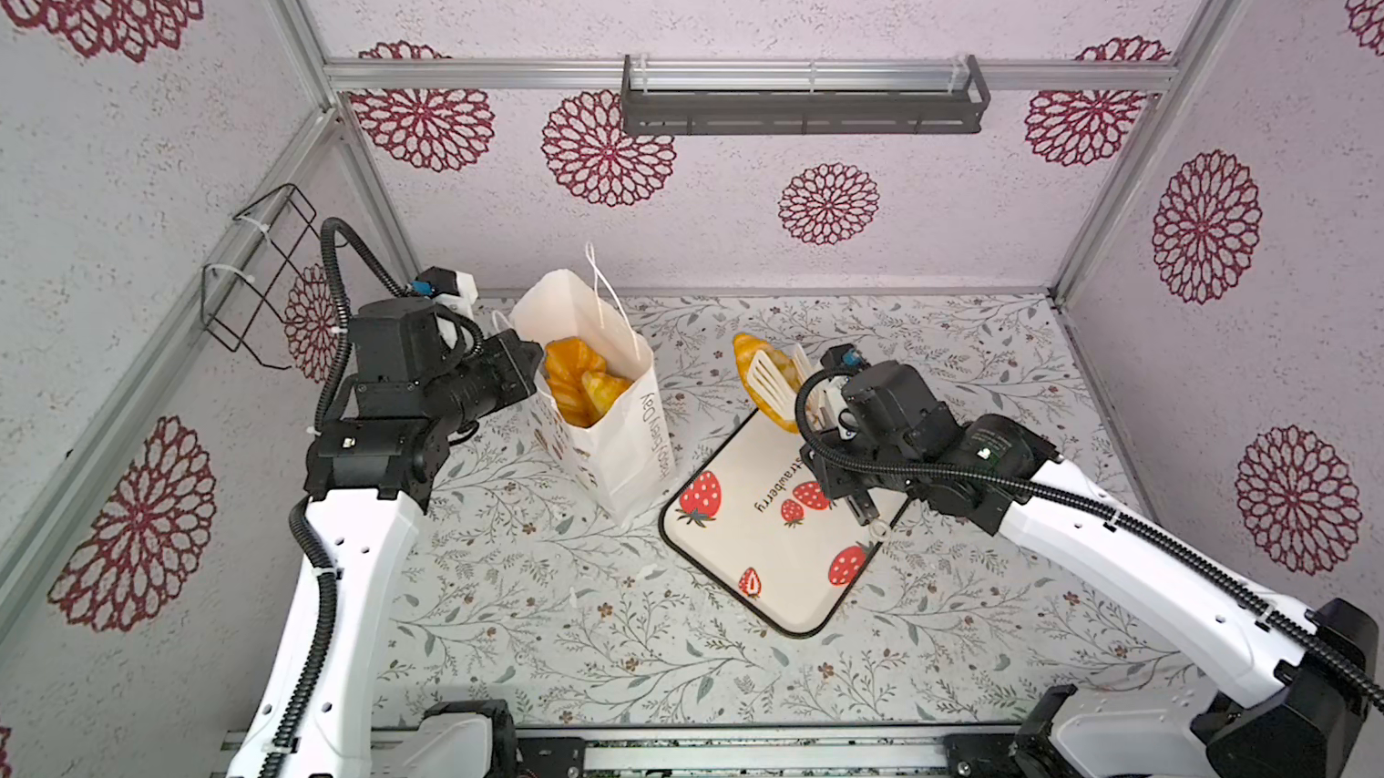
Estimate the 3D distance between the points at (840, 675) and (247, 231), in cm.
88.0
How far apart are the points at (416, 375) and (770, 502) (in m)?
0.57
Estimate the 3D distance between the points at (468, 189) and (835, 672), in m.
0.91
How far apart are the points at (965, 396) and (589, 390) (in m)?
0.61
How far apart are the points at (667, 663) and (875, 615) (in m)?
0.27
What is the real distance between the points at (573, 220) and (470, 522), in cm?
51.7
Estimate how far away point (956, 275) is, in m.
1.28
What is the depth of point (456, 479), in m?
1.00
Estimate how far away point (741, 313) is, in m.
1.22
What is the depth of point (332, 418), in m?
0.53
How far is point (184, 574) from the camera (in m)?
0.73
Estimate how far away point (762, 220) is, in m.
1.18
